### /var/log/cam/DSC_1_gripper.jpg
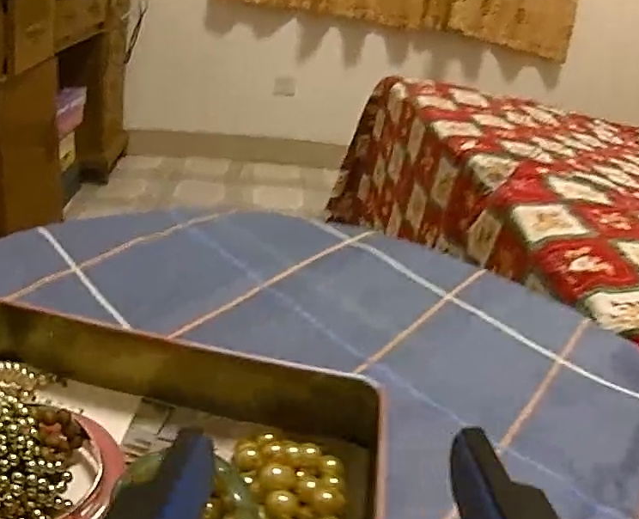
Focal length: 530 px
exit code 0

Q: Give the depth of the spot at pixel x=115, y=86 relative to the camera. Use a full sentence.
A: The camera sees the spot at pixel x=115, y=86 at a depth of 6ft.
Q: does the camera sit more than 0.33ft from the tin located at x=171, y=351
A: Yes
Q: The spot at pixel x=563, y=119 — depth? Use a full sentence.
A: The photo places the spot at pixel x=563, y=119 at a depth of 4ft.
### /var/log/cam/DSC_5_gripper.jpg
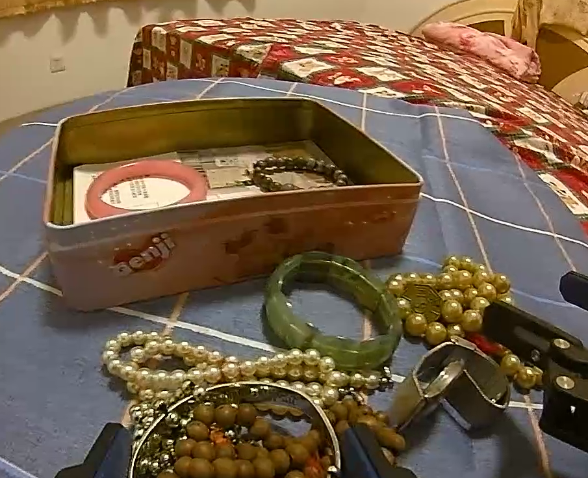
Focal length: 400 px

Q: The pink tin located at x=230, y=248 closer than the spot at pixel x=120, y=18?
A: Yes
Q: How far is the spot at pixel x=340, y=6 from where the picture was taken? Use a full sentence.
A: From the lens, the spot at pixel x=340, y=6 is about 9ft away.
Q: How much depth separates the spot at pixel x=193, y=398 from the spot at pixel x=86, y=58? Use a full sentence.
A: The extra depth of the spot at pixel x=86, y=58 over the spot at pixel x=193, y=398 is 6ft.
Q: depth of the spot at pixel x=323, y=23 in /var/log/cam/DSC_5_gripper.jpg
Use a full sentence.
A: Seen from the camera, the spot at pixel x=323, y=23 in /var/log/cam/DSC_5_gripper.jpg lies at a depth of 5ft.
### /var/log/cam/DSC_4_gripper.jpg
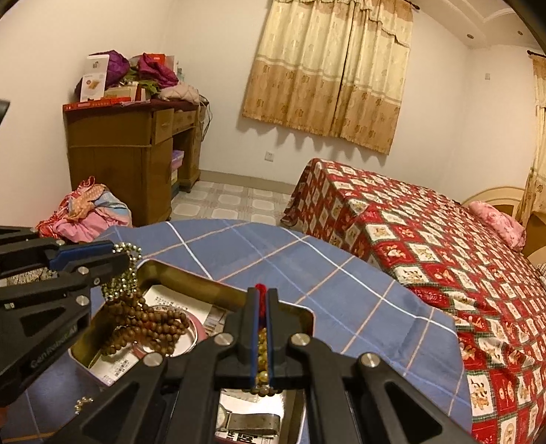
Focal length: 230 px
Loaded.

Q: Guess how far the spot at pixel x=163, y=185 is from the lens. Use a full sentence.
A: The distance from the camera to the spot at pixel x=163, y=185 is 4ft.
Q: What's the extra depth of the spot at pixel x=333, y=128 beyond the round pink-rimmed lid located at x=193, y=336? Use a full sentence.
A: With the round pink-rimmed lid located at x=193, y=336 set to zero depth, the spot at pixel x=333, y=128 sits at 6ft.
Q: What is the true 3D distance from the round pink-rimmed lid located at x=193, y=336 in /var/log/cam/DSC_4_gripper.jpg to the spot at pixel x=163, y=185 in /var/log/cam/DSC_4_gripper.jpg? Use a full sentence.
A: The vector from the round pink-rimmed lid located at x=193, y=336 in /var/log/cam/DSC_4_gripper.jpg to the spot at pixel x=163, y=185 in /var/log/cam/DSC_4_gripper.jpg has a length of 4ft.
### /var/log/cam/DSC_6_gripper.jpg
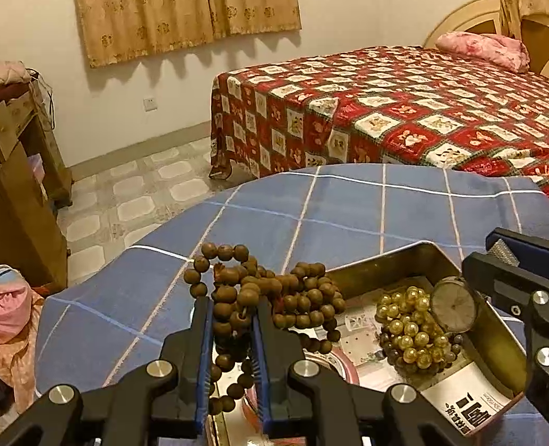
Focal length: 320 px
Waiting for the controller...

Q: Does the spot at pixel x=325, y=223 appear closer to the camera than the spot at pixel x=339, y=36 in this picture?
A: Yes
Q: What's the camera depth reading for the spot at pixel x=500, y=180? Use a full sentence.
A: The photo places the spot at pixel x=500, y=180 at a depth of 1ft.
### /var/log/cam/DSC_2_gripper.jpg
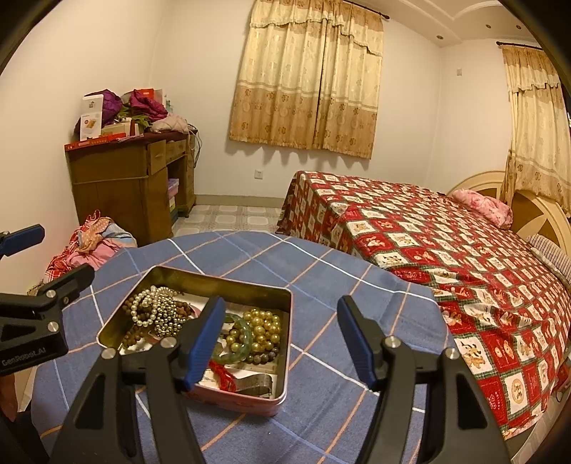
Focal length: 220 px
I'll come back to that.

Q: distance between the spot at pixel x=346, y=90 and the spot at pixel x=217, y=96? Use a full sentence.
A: The spot at pixel x=346, y=90 and the spot at pixel x=217, y=96 are 4ft apart.
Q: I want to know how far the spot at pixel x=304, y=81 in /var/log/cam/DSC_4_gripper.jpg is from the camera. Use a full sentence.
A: The spot at pixel x=304, y=81 in /var/log/cam/DSC_4_gripper.jpg lies at roughly 6ft from the camera.
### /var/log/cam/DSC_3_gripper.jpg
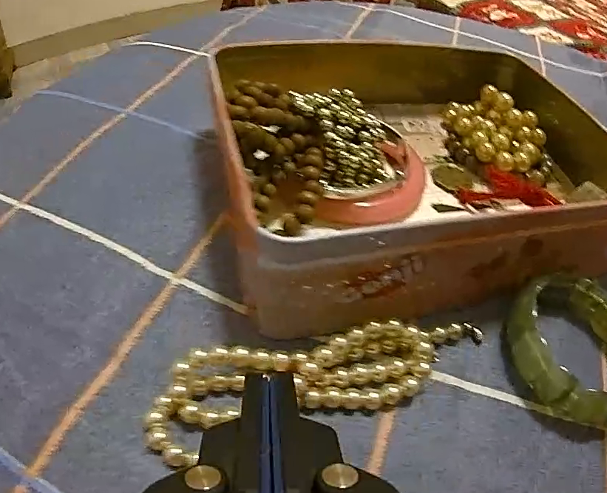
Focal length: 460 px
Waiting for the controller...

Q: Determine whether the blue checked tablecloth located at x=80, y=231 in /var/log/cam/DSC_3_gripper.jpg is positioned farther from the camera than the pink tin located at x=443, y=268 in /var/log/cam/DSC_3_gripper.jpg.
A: Yes
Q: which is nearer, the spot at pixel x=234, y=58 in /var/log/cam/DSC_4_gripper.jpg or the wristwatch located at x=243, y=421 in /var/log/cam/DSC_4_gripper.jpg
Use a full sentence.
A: Measured from the camera, the closer of the spot at pixel x=234, y=58 in /var/log/cam/DSC_4_gripper.jpg and the wristwatch located at x=243, y=421 in /var/log/cam/DSC_4_gripper.jpg is the wristwatch located at x=243, y=421 in /var/log/cam/DSC_4_gripper.jpg.
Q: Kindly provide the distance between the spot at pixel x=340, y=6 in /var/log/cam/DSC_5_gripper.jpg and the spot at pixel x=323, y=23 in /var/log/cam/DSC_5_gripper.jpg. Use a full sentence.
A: Measured point to point, the spot at pixel x=340, y=6 in /var/log/cam/DSC_5_gripper.jpg and the spot at pixel x=323, y=23 in /var/log/cam/DSC_5_gripper.jpg are 4ft apart.
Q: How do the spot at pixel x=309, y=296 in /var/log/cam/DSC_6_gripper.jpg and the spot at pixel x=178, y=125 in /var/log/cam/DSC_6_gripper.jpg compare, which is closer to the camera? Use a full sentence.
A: Checking the spot at pixel x=309, y=296 in /var/log/cam/DSC_6_gripper.jpg against the spot at pixel x=178, y=125 in /var/log/cam/DSC_6_gripper.jpg, the one with less depth is the spot at pixel x=309, y=296 in /var/log/cam/DSC_6_gripper.jpg.
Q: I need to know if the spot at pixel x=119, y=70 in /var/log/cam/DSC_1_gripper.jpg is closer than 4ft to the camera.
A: No
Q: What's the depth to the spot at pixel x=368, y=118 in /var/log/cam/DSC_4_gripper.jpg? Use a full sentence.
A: The distance from the camera to the spot at pixel x=368, y=118 in /var/log/cam/DSC_4_gripper.jpg is 6ft.
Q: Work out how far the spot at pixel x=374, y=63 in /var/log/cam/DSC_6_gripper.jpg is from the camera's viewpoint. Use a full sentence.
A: The spot at pixel x=374, y=63 in /var/log/cam/DSC_6_gripper.jpg lies at roughly 4ft from the camera.
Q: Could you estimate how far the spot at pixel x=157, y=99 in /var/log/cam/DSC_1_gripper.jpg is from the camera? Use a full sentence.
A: The spot at pixel x=157, y=99 in /var/log/cam/DSC_1_gripper.jpg is at a depth of 7ft.
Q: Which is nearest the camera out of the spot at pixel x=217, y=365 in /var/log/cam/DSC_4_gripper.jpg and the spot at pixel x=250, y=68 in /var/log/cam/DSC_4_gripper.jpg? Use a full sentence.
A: Checking the spot at pixel x=217, y=365 in /var/log/cam/DSC_4_gripper.jpg against the spot at pixel x=250, y=68 in /var/log/cam/DSC_4_gripper.jpg, the one with less depth is the spot at pixel x=217, y=365 in /var/log/cam/DSC_4_gripper.jpg.
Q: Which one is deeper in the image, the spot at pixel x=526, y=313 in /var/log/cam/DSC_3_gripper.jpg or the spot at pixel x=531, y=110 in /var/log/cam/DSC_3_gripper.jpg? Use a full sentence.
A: When the spot at pixel x=531, y=110 in /var/log/cam/DSC_3_gripper.jpg and the spot at pixel x=526, y=313 in /var/log/cam/DSC_3_gripper.jpg are compared by camera distance, the farther is the spot at pixel x=531, y=110 in /var/log/cam/DSC_3_gripper.jpg.
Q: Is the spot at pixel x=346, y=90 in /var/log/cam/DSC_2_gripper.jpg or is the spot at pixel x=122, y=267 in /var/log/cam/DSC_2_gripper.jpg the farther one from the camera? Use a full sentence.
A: Between the spot at pixel x=122, y=267 in /var/log/cam/DSC_2_gripper.jpg and the spot at pixel x=346, y=90 in /var/log/cam/DSC_2_gripper.jpg, the one that lies farther from the camera is the spot at pixel x=346, y=90 in /var/log/cam/DSC_2_gripper.jpg.
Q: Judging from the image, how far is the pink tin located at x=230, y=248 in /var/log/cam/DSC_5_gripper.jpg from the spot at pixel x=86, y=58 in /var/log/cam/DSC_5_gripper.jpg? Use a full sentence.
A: The pink tin located at x=230, y=248 in /var/log/cam/DSC_5_gripper.jpg and the spot at pixel x=86, y=58 in /var/log/cam/DSC_5_gripper.jpg are 7ft apart.
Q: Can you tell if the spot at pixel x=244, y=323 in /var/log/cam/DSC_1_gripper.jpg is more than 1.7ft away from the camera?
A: No
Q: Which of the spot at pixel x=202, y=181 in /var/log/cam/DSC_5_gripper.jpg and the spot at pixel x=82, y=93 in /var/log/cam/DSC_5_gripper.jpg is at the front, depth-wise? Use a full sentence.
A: Between the spot at pixel x=82, y=93 in /var/log/cam/DSC_5_gripper.jpg and the spot at pixel x=202, y=181 in /var/log/cam/DSC_5_gripper.jpg, the nearer to the camera turns out to be the spot at pixel x=202, y=181 in /var/log/cam/DSC_5_gripper.jpg.
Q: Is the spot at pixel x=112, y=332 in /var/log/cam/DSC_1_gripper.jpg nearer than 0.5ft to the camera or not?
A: No
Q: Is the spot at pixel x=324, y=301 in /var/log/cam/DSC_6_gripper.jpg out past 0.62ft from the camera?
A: No
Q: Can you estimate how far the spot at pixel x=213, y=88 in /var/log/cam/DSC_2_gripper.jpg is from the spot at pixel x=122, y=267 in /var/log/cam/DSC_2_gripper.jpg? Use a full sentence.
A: The actual distance between the spot at pixel x=122, y=267 in /var/log/cam/DSC_2_gripper.jpg and the spot at pixel x=213, y=88 in /var/log/cam/DSC_2_gripper.jpg is close to 7ft.
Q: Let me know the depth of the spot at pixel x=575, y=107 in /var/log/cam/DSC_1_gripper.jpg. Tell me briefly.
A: The spot at pixel x=575, y=107 in /var/log/cam/DSC_1_gripper.jpg sits 7ft from the camera.
